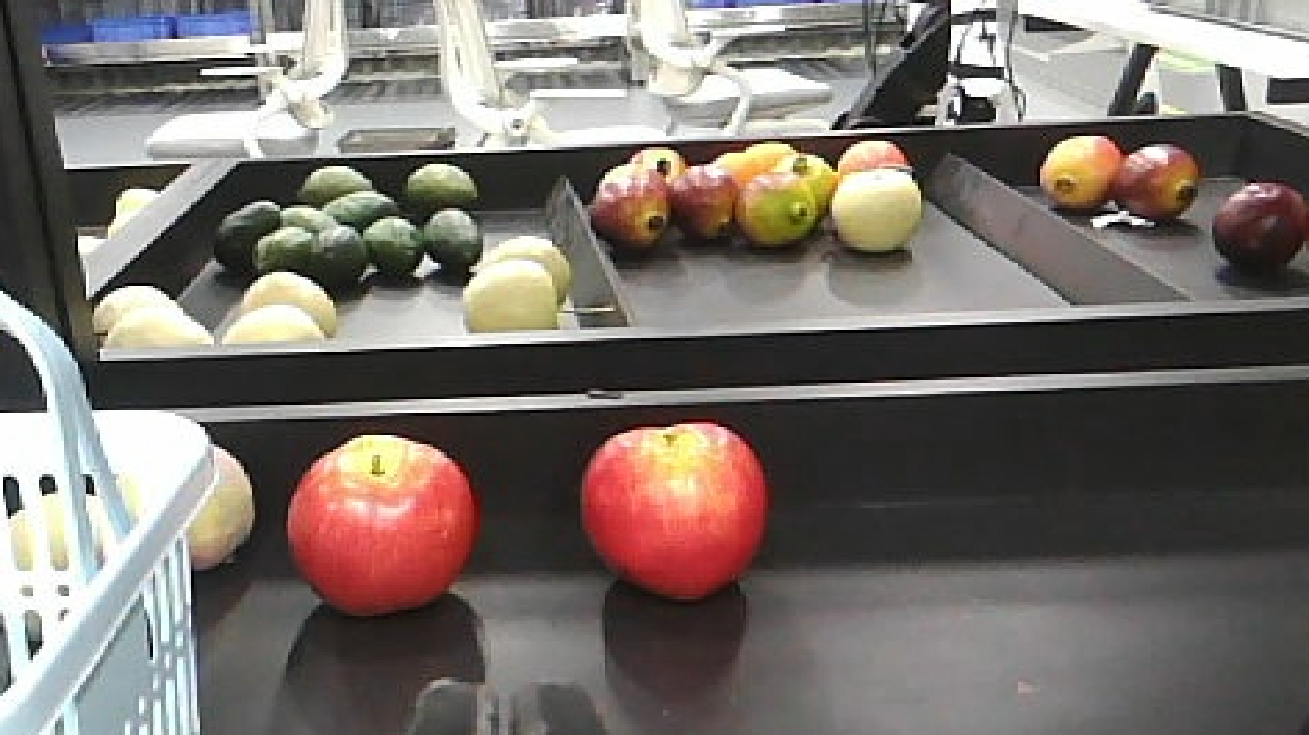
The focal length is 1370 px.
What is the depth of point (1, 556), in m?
0.60
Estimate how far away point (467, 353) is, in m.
0.91
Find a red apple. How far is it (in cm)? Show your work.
Pixel: (381, 520)
Opposite edges: (289, 525), (475, 525)
Span in the image = 475 - 289 = 186 px
Actual span ~ 9.6 cm
Depth = focal length * actual span / span in the image = 1370 * 9.6 / 186 = 70.7 cm
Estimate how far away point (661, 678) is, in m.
0.65
